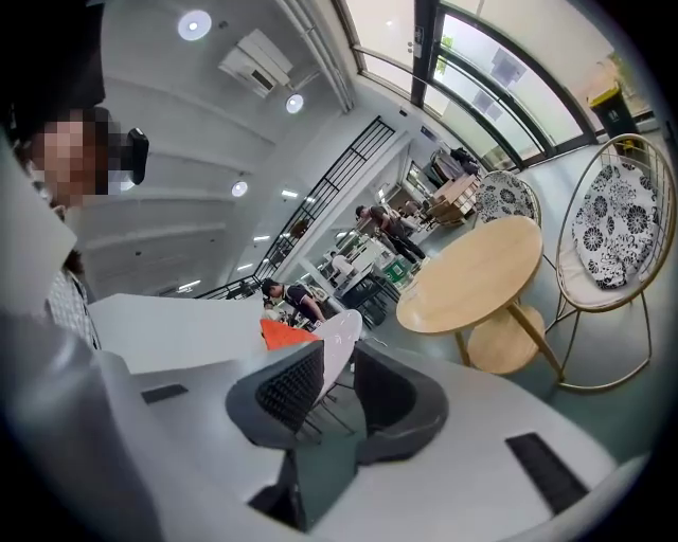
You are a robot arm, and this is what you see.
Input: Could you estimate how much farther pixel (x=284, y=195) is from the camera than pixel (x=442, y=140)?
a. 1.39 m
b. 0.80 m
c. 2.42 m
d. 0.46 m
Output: c
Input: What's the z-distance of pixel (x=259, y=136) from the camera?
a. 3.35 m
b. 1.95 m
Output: a
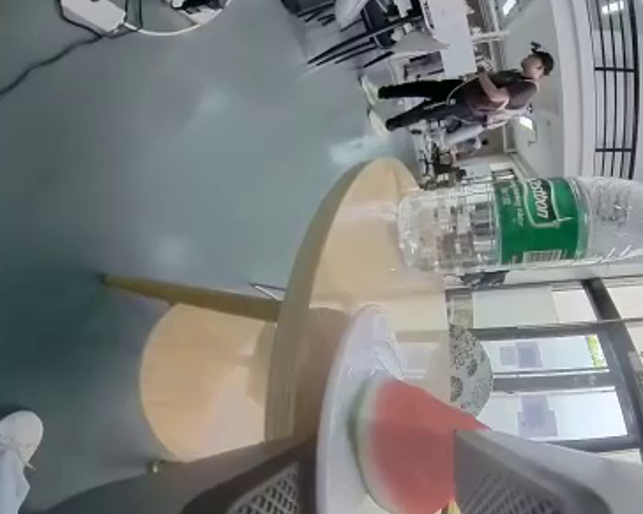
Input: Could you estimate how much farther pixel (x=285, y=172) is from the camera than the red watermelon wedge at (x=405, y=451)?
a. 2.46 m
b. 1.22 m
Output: b
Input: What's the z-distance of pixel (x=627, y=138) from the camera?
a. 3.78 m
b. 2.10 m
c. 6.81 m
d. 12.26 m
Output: b
